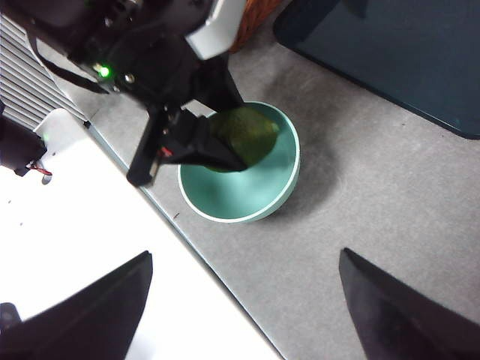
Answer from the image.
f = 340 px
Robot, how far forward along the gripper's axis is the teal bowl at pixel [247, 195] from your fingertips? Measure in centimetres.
21.4 centimetres
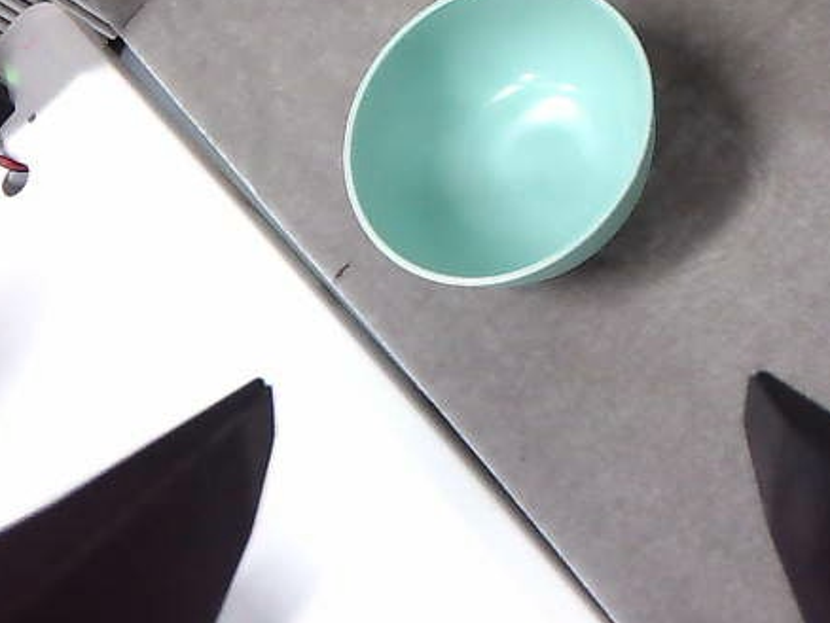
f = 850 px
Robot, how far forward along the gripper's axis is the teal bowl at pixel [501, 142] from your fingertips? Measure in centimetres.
24.2 centimetres
